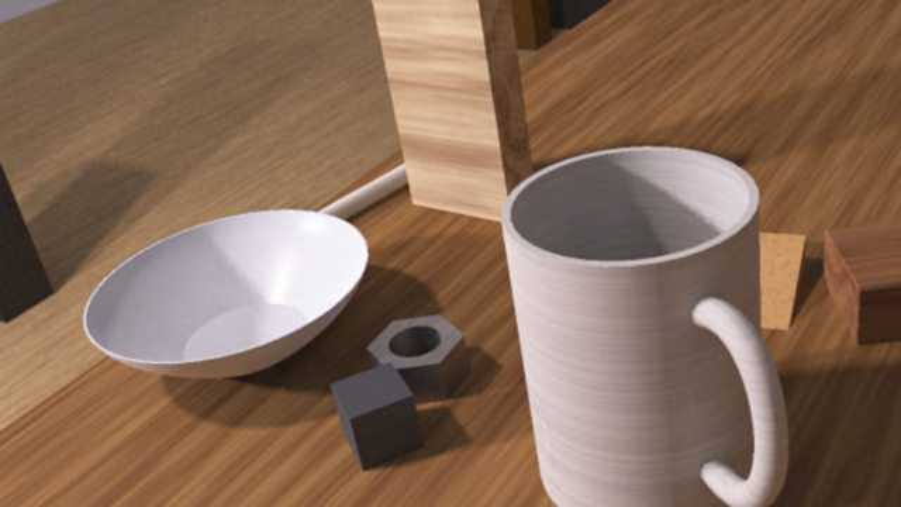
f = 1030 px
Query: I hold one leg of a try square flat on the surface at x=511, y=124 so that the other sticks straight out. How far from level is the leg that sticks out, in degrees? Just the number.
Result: 0
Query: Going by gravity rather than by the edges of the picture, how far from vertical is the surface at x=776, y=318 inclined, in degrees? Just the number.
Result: 74
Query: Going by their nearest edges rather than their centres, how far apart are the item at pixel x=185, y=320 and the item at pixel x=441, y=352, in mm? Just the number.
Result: 21
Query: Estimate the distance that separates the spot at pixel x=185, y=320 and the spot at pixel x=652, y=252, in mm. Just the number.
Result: 254
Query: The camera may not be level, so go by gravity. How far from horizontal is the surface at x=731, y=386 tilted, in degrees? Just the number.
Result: 90
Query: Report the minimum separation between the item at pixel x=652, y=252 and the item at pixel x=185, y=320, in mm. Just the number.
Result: 105
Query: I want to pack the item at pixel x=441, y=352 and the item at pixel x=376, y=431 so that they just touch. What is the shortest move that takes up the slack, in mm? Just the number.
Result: 4
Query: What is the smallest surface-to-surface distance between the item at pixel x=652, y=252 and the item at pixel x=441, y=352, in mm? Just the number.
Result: 54
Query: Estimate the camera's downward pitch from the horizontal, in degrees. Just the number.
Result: 29
